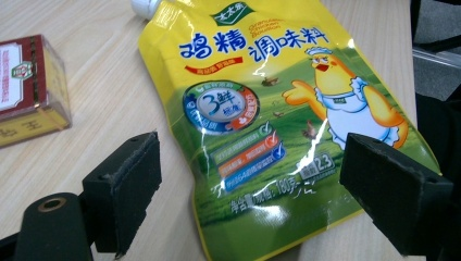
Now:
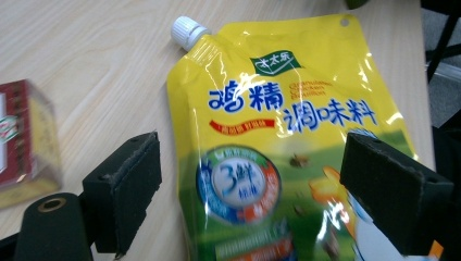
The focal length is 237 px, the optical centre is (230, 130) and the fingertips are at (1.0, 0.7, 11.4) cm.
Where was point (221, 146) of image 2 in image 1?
[200, 83]
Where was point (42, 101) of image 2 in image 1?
[54, 55]
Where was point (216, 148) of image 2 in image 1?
[196, 85]
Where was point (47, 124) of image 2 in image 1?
[58, 73]
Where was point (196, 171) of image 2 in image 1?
[182, 103]
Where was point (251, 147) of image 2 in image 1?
[226, 79]
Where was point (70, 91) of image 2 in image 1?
[78, 52]
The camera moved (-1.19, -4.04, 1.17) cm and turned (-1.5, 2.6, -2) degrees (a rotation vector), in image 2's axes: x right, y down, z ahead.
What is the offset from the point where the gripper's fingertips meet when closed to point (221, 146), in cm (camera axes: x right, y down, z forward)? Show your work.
Same point in image 1: (200, 83)
Lens distortion: small
Corrected for the turn = (200, 83) rotated by (1.5, -2.6, 2) degrees = (191, 75)
Parallax in y = 75 − 146 = -71 px
Pixels from centre = 75 − 130 = -55 px
Depth = (focal length × move down − pixels from centre × move ahead) ÷ parallax = (237 × (-4.04) − (-55) × 1.17) ÷ (-71) = (-957.48 − (-64.35)) ÷ (-71) = -893.13 ÷ (-71) = 12.6 cm
Right of the camera = (x − centre x) × depth ÷ focal length = (221 − 230) × 12.6 ÷ 237 = -0.5 cm
Down from the camera = (y − centre y) × depth ÷ focal length = (146 − 130) × 12.6 ÷ 237 = 0.9 cm
Offset = (right, down, depth) − fingertips = (-0.5, 0.9, 12.6) − (1.0, 0.7, 11.4) = (-1.5, 0.2, 1.2) cm
Between the fingers? maybe
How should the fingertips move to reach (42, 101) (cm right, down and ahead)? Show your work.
Same point in image 1: (54, 55)
Lens distortion: small
Corrected for the turn = (54, 55) rotated by (1.5, -2.6, 2) degrees = (38, 39)
Parallax in y = 39 − 101 = -62 px
Pixels from centre = 39 − 130 = -91 px
Depth = (focal length × move down − pixels from centre × move ahead) ÷ parallax = (237 × (-4.04) − (-91) × 1.17) ÷ (-62) = (-957.48 − (-106.47)) ÷ (-62) = -851.01 ÷ (-62) = 13.7 cm
Right of the camera = (x − centre x) × depth ÷ focal length = (42 − 230) × 13.7 ÷ 237 = -10.9 cm
Down from the camera = (y − centre y) × depth ÷ focal length = (101 − 130) × 13.7 ÷ 237 = -1.7 cm
Offset = (right, down, depth) − fingertips = (-10.9, -1.7, 13.7) − (1.0, 0.7, 11.4) = (-11.9, -2.4, 2.3) cm
Between the fingers? no
